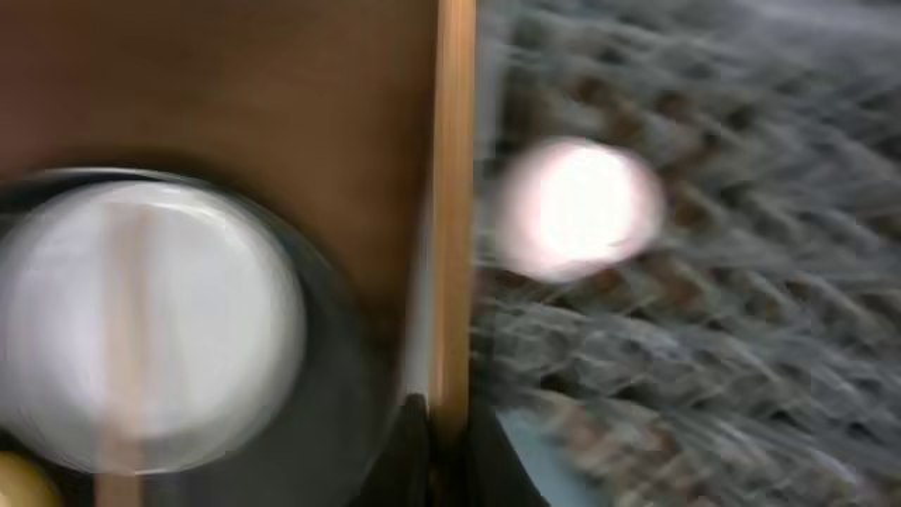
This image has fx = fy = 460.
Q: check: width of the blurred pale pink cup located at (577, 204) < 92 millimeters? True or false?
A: false
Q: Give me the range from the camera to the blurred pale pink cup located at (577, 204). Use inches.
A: approx. 12 inches
